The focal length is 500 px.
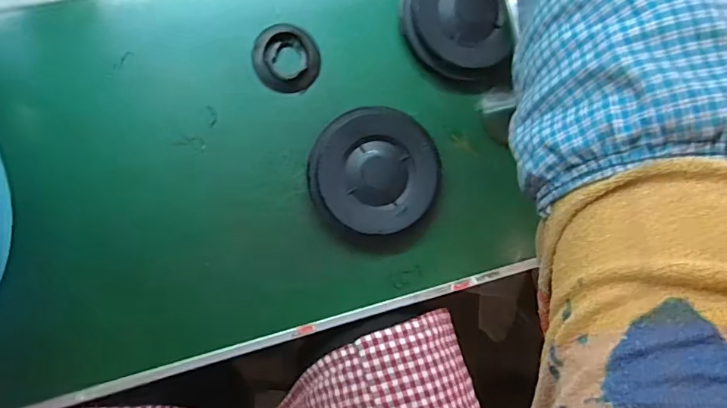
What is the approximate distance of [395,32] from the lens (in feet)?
1.546

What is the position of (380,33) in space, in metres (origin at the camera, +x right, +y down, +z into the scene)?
(0.016, -0.161, 0.471)

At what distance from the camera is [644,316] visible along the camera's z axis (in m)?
0.194

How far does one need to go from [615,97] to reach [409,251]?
27.8cm

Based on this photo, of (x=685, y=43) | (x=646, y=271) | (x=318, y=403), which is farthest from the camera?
(x=318, y=403)

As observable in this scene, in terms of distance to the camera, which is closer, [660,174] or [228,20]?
[660,174]

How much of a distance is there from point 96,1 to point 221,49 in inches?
4.22

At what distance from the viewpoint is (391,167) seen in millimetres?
454

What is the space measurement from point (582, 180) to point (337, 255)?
261mm

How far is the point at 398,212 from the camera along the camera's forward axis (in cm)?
45.6

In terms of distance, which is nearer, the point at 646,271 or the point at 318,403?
the point at 646,271

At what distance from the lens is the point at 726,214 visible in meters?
0.197

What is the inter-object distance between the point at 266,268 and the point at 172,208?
100 mm

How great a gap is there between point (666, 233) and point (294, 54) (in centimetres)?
34.8

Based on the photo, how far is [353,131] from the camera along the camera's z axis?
44.7 cm

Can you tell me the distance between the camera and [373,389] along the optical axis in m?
0.442

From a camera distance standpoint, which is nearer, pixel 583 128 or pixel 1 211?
pixel 583 128

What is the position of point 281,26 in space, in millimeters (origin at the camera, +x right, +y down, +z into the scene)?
(-72, -156, 440)

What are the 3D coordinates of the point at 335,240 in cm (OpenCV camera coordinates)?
(-2.6, 3.3, 45.7)

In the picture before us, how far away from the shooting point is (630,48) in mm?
222

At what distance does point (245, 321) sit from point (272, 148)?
0.160m

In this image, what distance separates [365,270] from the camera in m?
0.462

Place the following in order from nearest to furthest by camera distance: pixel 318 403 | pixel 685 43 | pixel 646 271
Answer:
pixel 646 271
pixel 685 43
pixel 318 403
